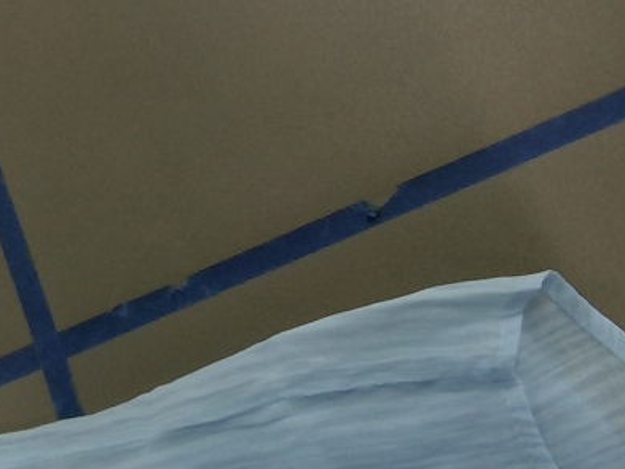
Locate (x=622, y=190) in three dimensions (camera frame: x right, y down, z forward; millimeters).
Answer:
(97, -14, 234)

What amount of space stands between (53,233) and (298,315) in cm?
9.5

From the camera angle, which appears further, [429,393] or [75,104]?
[75,104]

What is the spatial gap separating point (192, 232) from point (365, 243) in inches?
2.40

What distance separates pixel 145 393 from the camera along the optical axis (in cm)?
25.1

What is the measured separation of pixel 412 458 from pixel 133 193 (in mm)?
131

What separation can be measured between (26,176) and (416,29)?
15.1cm

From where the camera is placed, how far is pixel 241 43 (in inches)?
10.38

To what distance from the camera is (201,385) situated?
0.244 meters

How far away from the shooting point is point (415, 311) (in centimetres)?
23.8

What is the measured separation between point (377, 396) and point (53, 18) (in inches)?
7.25

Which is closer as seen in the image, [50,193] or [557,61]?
[557,61]

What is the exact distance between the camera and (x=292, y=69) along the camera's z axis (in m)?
0.259

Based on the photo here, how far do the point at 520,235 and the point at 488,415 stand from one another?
0.058 metres

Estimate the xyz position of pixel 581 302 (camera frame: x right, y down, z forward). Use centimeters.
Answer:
(8.3, 2.1, 23.2)

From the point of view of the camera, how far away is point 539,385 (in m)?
0.231

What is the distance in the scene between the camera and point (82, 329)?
25.8 cm

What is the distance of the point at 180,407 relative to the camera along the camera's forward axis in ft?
0.803

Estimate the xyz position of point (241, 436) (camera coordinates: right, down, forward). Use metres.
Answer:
(-0.023, 0.066, 0.240)

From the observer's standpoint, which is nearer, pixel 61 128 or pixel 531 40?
pixel 531 40

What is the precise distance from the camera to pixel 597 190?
9.27 inches
